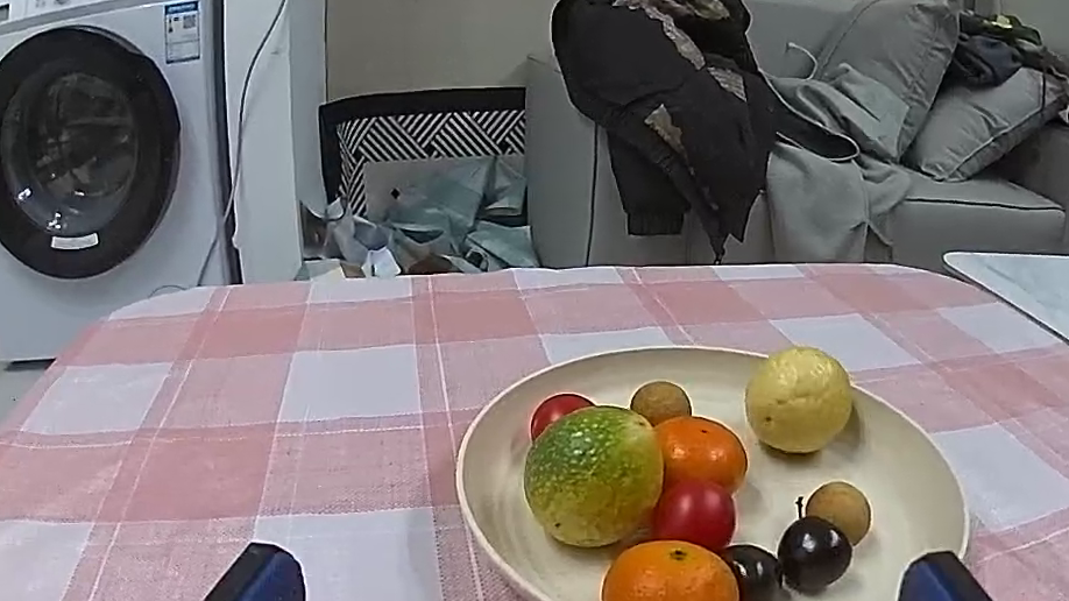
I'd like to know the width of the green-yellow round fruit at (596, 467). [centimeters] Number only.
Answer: 4.7
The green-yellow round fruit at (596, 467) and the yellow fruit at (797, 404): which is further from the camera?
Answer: yellow fruit
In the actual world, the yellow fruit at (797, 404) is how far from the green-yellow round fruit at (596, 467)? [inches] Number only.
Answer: 4.0
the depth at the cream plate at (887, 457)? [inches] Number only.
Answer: 11.7
